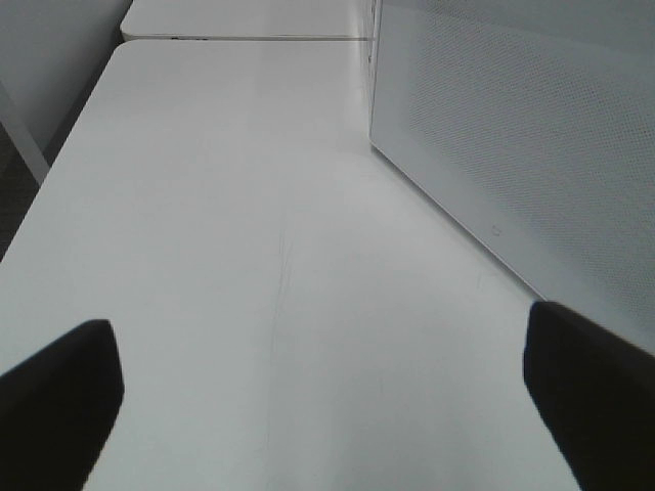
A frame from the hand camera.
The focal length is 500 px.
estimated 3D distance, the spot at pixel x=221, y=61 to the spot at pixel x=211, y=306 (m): 0.39
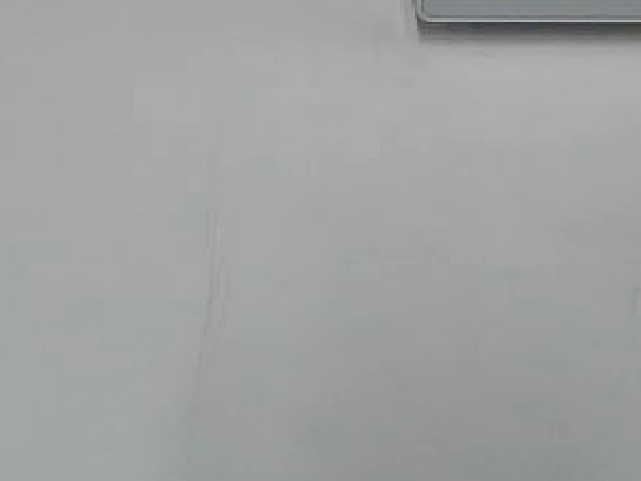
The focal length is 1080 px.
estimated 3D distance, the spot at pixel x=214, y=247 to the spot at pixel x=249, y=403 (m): 0.08
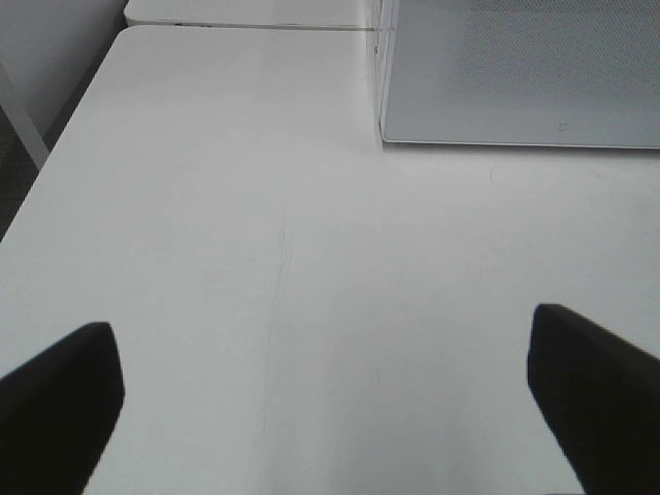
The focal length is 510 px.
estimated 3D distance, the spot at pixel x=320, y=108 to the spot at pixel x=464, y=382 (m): 0.35
